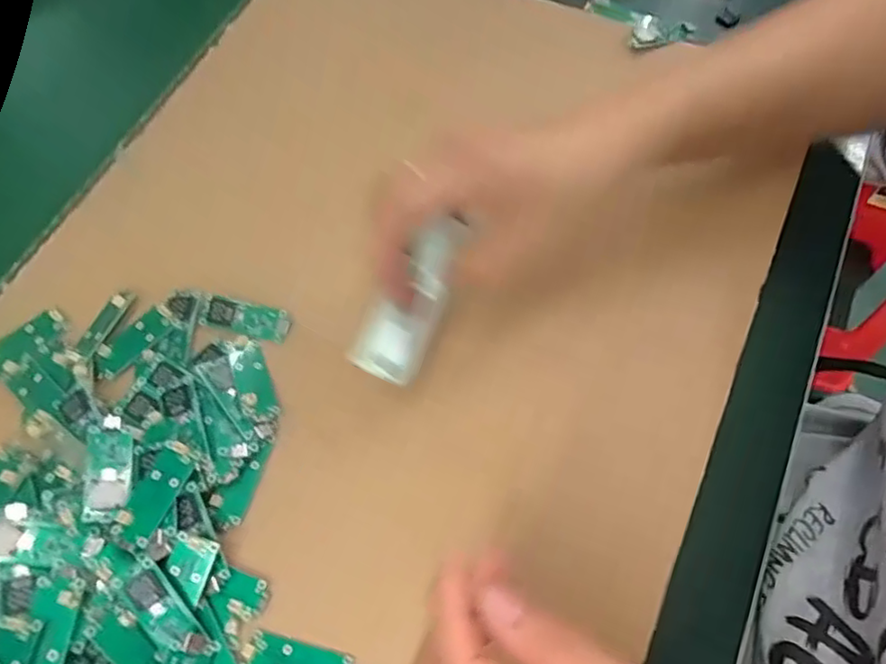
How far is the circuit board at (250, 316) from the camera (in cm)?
33.1
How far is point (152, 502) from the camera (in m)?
0.275
